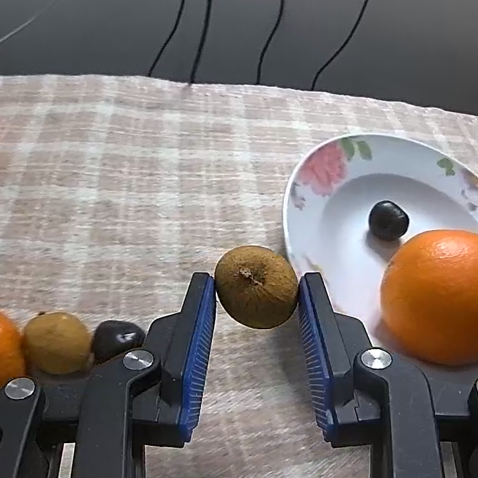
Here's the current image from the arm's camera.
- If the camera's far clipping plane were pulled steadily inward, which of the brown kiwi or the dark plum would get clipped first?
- the dark plum
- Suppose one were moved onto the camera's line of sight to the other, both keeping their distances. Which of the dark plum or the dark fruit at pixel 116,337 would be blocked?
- the dark plum
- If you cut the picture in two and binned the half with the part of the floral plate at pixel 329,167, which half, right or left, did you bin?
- right
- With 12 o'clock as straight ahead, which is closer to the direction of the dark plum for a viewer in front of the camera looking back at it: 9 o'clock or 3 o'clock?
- 9 o'clock
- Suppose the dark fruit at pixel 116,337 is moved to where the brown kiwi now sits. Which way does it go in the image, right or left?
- right
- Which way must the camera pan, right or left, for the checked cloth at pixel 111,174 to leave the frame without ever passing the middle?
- right
